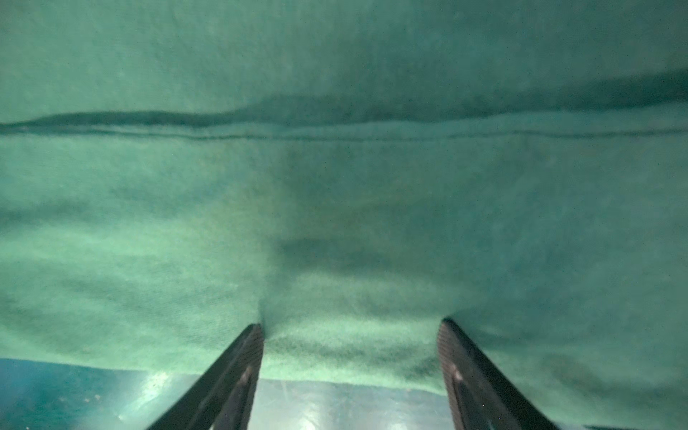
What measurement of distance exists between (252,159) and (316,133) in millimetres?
20

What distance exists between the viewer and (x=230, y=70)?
0.216 ft

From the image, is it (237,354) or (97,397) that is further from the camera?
(97,397)

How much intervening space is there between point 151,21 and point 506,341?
145mm

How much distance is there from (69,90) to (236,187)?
0.172ft

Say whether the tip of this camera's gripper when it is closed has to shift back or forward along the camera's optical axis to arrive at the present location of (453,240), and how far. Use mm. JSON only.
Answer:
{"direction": "back", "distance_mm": 17}

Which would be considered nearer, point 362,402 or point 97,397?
point 362,402

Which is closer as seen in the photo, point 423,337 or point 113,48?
point 113,48

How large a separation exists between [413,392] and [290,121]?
12.3cm

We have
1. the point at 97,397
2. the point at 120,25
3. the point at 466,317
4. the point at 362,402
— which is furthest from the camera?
the point at 97,397

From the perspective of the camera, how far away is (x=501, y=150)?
0.213 feet

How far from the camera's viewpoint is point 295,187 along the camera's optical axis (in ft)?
0.240

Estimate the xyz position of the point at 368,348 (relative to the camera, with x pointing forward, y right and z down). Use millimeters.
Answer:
(97, 10, 55)

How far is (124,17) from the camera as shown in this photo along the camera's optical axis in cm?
6.2

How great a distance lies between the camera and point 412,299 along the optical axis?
0.086 metres

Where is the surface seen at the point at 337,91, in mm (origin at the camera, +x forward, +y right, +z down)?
(66, -2, -29)

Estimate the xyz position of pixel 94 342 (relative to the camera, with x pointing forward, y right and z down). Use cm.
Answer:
(10.5, -10.9, 5.7)

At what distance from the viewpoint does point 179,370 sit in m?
0.111

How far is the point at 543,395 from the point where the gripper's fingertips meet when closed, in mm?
84

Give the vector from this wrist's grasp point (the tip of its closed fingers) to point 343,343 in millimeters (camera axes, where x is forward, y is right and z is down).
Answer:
(3, 1, 3)

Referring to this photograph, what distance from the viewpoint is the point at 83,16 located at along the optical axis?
0.204 feet

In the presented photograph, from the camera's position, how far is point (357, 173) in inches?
2.79

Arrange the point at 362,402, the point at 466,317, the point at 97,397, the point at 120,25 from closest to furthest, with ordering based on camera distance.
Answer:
the point at 120,25
the point at 466,317
the point at 362,402
the point at 97,397

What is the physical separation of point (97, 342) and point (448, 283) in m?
0.148

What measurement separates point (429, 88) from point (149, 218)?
93 millimetres

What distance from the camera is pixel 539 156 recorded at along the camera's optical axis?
0.065 metres

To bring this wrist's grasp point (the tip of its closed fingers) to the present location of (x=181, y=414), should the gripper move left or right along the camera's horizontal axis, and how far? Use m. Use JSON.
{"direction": "left", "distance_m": 0.037}
